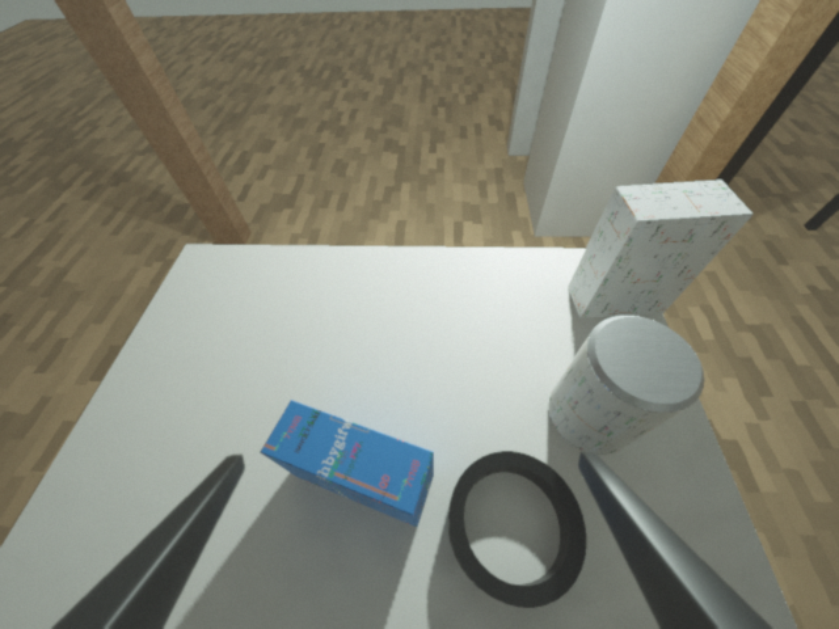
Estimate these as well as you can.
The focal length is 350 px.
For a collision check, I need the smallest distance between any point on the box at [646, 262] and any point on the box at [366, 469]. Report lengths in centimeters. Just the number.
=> 22.9
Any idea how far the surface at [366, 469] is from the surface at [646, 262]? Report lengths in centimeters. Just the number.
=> 29.6
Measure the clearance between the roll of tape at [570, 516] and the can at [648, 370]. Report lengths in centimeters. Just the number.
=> 3.6
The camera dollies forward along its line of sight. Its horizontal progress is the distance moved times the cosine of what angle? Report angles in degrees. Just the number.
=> 55
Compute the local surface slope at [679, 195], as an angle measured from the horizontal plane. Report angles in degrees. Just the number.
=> 0
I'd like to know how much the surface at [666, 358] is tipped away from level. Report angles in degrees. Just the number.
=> 0
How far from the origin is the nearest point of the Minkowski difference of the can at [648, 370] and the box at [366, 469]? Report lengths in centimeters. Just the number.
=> 11.7
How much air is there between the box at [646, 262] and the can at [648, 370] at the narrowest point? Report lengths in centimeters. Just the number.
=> 7.2
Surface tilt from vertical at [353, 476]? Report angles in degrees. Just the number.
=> 90
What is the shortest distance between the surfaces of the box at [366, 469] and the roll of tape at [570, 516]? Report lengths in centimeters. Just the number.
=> 1.8
